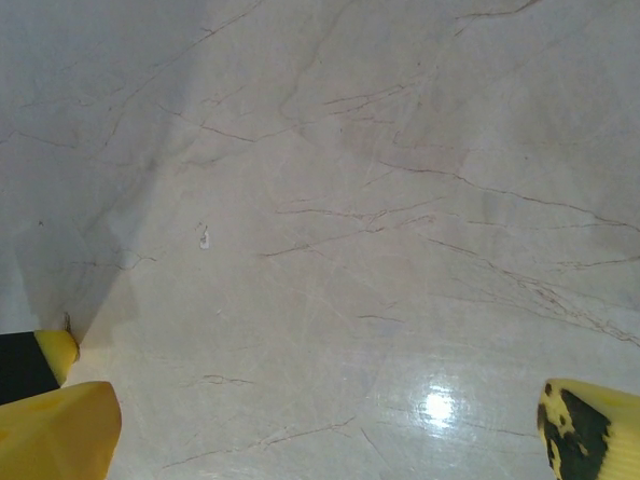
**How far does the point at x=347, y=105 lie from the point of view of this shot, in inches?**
6.3 in

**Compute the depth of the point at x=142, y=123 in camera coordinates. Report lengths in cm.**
21.1 cm

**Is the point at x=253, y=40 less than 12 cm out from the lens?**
No

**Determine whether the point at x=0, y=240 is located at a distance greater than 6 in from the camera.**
Yes

